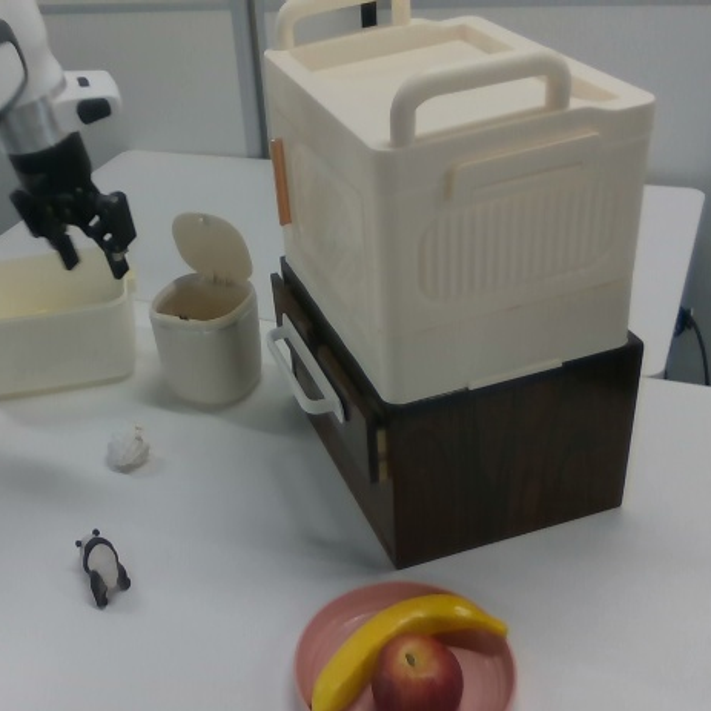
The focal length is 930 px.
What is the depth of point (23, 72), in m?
0.812
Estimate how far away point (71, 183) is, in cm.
92.5
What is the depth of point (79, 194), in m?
0.940
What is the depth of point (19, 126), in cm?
86.8
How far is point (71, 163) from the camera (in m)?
0.916
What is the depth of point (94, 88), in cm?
88.6
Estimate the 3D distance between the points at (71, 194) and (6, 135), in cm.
9.4
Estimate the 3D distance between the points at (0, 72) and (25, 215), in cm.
24.0
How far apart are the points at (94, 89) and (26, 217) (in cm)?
18.6
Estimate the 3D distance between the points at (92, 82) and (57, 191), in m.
0.110
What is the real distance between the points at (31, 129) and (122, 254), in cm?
17.6
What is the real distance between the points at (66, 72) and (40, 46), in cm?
6.6
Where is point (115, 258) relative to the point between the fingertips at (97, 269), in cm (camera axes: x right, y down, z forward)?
2.6, -0.7, -4.3
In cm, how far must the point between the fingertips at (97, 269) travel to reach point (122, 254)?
5.1
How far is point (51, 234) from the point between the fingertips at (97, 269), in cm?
6.4
